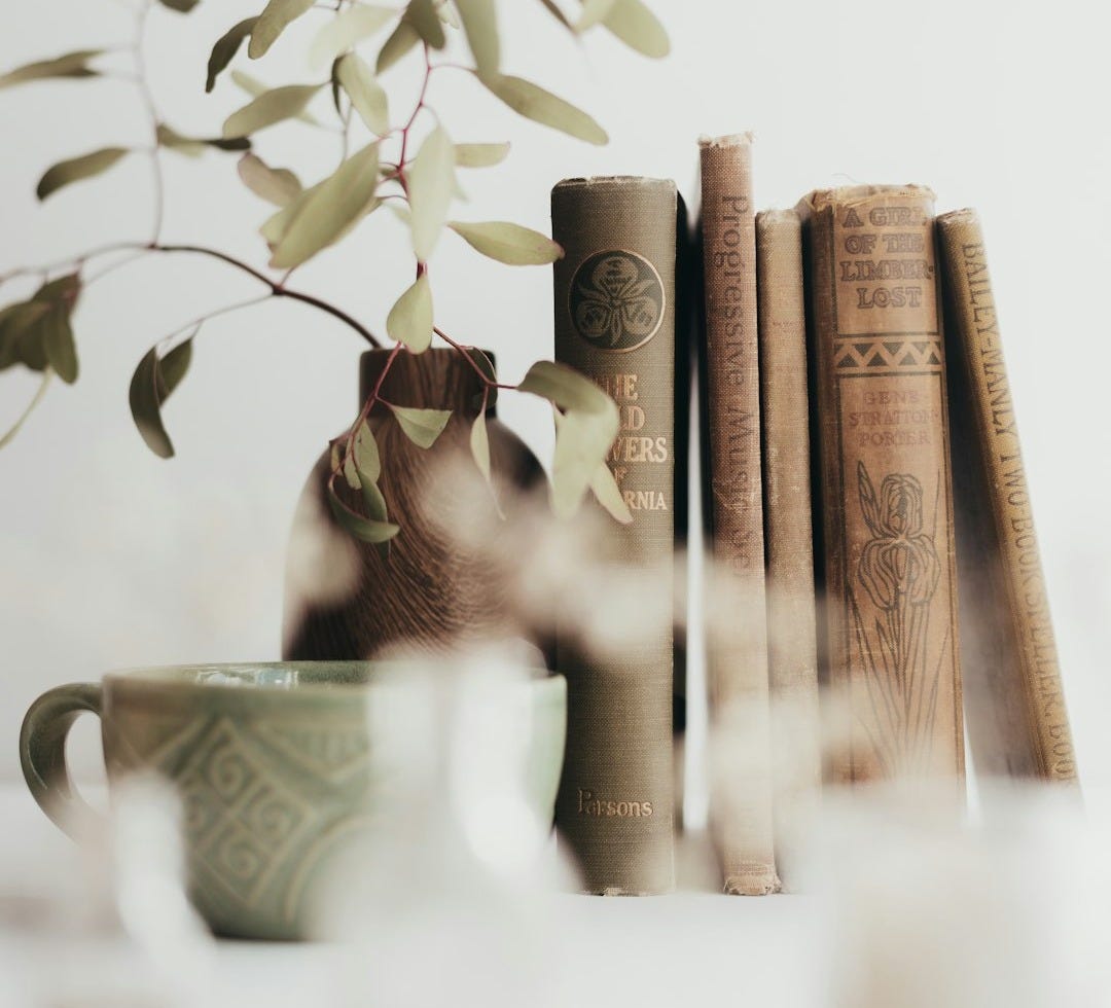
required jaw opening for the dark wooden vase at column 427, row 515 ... 91 mm
